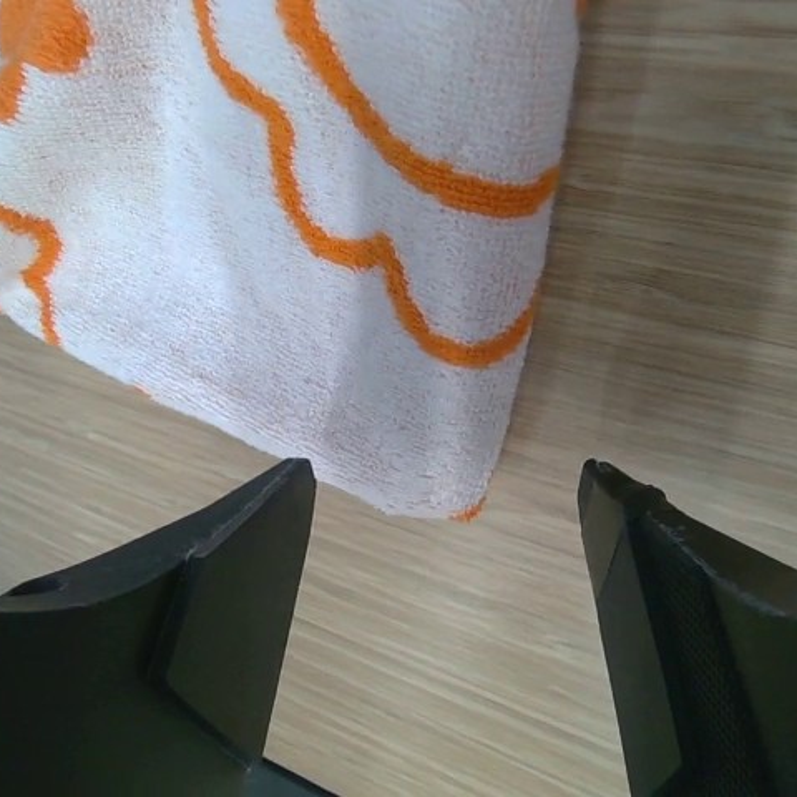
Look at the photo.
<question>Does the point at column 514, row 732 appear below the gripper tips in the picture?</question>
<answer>Yes.</answer>
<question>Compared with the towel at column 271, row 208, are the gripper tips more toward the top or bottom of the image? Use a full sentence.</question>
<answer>The gripper tips are closer to the bottom edge than the towel at column 271, row 208.</answer>
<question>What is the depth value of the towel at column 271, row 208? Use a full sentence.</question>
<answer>The towel has a depth from the camera of 15 centimetres.</answer>
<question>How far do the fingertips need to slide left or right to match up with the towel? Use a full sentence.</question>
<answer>The lateral shift required before the jaws line up with the towel is 4 centimetres left.</answer>
